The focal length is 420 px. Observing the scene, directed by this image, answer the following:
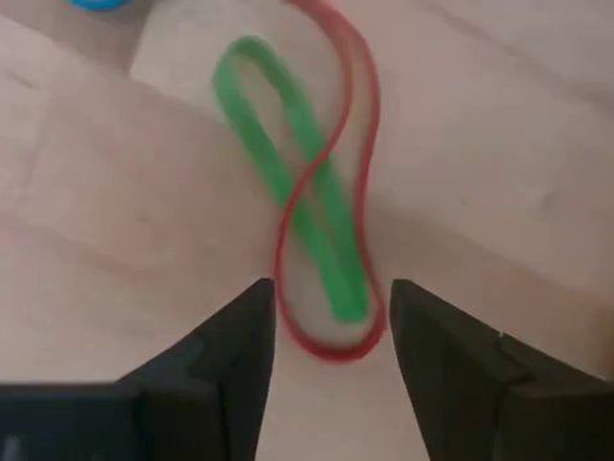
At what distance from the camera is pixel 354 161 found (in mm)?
108

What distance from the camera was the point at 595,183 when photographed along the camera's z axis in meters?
0.113

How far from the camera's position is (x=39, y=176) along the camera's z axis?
0.344 feet

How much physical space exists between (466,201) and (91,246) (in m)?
0.102

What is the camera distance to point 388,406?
13.2cm

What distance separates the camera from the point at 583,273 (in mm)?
121

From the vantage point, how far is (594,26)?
0.101 meters

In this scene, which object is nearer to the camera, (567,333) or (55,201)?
(55,201)

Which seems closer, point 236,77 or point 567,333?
point 236,77

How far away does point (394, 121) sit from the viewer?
0.106 meters

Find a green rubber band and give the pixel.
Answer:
(288,151)

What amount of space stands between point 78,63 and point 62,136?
1.8cm

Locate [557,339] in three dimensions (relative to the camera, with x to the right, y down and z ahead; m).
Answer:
(0.076, 0.033, 0.127)

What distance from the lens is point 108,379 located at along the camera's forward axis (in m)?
0.124

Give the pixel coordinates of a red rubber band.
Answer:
(356, 122)

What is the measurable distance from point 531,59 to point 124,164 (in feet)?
0.344

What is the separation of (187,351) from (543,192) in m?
0.100

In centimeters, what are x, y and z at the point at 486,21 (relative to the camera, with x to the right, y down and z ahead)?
(4.3, -5.0, 10.0)
